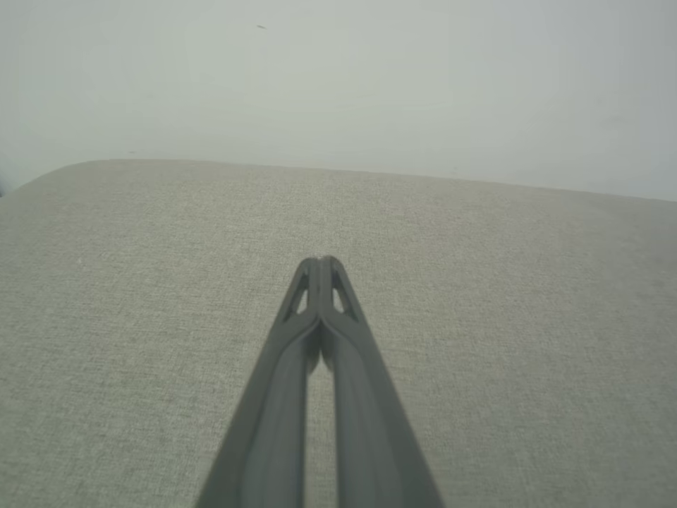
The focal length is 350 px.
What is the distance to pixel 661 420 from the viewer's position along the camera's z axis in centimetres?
20.6

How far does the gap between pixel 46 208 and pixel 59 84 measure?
41.3 centimetres

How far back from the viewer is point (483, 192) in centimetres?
44.0

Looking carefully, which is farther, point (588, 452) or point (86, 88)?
point (86, 88)

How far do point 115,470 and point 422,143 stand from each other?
63.6 centimetres

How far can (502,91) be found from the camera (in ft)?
1.930

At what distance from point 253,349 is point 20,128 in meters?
0.791

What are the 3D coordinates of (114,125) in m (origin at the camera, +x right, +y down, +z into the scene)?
(-0.434, -0.250, 0.643)

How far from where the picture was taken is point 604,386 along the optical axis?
8.69 inches

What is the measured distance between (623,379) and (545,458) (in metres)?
0.090

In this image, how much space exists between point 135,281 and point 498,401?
0.268 metres

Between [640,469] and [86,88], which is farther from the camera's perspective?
[86,88]

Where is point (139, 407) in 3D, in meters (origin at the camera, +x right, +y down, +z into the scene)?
(-0.112, 0.087, 0.192)

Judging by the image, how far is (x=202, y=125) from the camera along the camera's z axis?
2.092 feet

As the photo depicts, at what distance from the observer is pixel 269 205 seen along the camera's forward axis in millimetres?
370

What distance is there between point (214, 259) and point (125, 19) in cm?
52.7

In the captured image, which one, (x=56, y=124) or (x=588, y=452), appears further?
(x=56, y=124)

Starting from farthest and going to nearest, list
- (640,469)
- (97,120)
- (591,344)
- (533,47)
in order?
(97,120) > (533,47) > (591,344) > (640,469)

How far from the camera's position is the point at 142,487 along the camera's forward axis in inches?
6.51

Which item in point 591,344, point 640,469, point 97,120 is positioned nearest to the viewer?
point 640,469

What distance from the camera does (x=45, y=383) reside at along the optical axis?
19.7 centimetres

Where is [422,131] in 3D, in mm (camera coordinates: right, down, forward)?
(157, -228, 632)

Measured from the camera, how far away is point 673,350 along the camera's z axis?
0.245 meters
